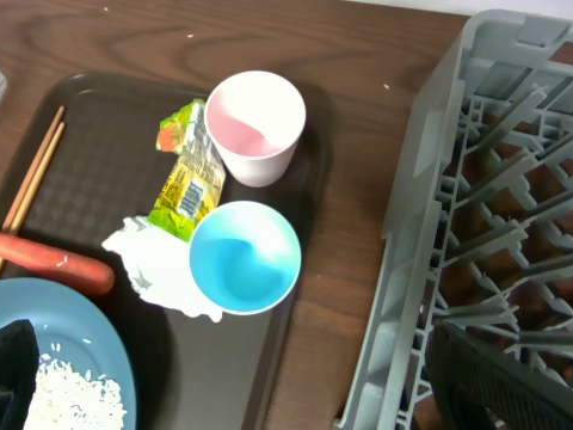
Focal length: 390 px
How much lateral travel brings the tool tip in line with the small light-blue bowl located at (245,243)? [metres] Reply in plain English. With respect to the gripper tips, the lateral displacement of the small light-blue bowl located at (245,243) is 0.005 m right.
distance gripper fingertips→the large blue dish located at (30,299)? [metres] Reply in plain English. Measured from the fingertips, the large blue dish is 0.281 m away.
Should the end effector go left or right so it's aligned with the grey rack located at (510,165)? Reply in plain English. Measured against the claw, the grey rack lies right.
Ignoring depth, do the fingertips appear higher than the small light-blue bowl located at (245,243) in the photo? No.
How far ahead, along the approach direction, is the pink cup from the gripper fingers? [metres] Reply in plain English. Measured along the approach axis, the fingertips are short of the pink cup by 0.254 m.
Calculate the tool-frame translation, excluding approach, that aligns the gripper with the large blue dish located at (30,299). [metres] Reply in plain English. To center the large blue dish located at (30,299) on the tool axis, the gripper moves 0.171 m left and 0.124 m down.
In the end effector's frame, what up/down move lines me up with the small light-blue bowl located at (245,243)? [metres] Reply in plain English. The gripper's vertical error to the small light-blue bowl located at (245,243), expressed in its own frame, is 0.083 m down.
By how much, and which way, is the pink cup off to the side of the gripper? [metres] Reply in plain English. Relative to the jaws, the side-to-side position of the pink cup is 0.014 m right.
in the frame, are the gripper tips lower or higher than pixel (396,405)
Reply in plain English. The gripper tips are higher in the frame.
